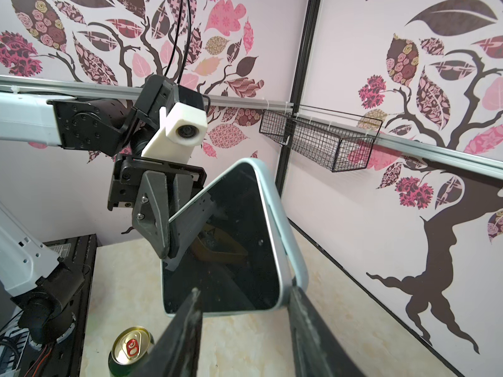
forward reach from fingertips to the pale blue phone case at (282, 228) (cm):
1.8
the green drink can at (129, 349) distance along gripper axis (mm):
119
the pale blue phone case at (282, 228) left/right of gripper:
right
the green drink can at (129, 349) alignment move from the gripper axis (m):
0.180 to the left, 0.274 down
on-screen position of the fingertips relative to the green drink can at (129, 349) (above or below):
above
